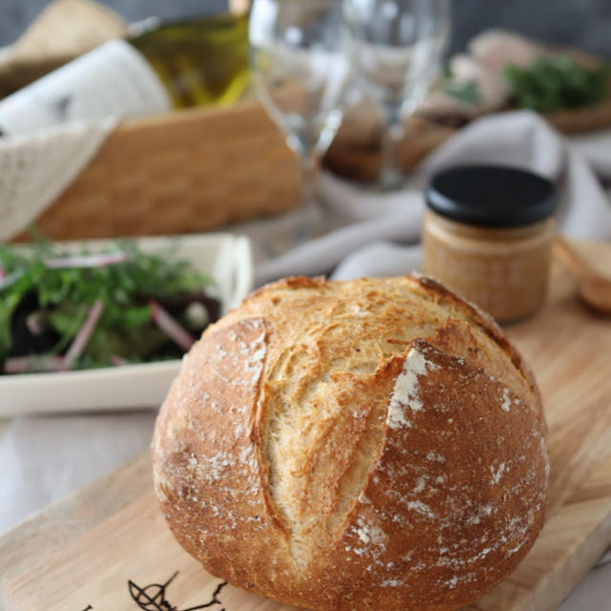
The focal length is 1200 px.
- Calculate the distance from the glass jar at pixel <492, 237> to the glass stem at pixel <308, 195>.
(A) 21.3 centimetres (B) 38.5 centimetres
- (A) 21.3 centimetres
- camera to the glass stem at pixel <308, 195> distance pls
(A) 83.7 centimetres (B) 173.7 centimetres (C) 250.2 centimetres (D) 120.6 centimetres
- (A) 83.7 centimetres
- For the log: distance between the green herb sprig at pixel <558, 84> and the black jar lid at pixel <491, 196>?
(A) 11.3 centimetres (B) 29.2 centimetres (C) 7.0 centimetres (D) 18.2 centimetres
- (B) 29.2 centimetres
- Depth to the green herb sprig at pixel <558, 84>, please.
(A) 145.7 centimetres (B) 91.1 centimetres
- (B) 91.1 centimetres
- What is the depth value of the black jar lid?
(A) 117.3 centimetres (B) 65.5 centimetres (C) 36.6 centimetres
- (B) 65.5 centimetres
